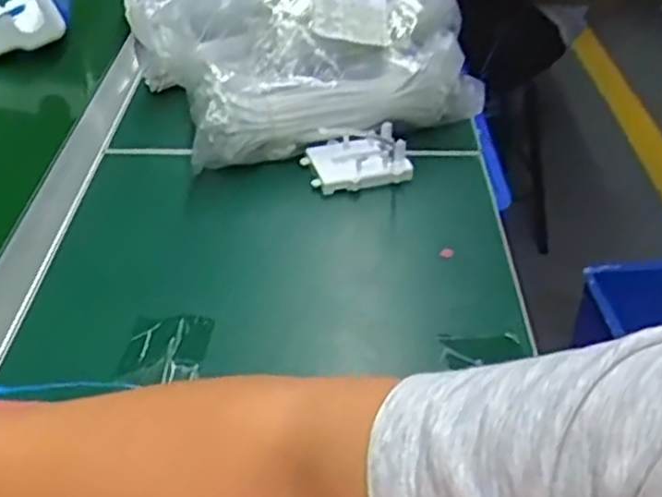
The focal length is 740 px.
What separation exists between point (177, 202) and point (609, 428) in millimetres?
512

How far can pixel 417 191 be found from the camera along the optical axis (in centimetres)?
62.6

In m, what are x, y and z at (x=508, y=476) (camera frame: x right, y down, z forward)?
(0.060, 0.077, 0.253)

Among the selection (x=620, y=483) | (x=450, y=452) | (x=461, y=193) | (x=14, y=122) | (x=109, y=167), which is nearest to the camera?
(x=620, y=483)

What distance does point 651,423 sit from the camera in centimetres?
22.7

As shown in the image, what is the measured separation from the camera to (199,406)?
331mm

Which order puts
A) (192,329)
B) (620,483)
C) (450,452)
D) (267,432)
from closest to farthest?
(620,483), (450,452), (267,432), (192,329)

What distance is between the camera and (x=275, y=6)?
0.701 meters

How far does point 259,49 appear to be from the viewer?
66.8 centimetres

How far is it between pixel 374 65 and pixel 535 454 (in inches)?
18.89

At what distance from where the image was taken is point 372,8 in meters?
0.713

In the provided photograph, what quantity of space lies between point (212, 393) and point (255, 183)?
33.5 cm

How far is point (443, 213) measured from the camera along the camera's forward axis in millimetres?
599

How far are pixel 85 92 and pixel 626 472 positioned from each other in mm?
826

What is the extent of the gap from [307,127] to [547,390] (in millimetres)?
431

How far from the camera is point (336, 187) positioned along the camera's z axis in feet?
2.073

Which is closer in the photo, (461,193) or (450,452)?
(450,452)

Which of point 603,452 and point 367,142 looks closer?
point 603,452

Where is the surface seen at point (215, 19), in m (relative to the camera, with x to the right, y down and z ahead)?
(-0.113, -0.224, 0.718)

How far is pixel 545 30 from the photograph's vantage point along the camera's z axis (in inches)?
55.69

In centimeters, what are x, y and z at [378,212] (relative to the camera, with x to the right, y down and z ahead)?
(3.9, -3.0, 61.4)

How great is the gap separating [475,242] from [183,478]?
0.314 metres

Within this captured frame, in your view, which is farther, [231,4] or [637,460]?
[231,4]
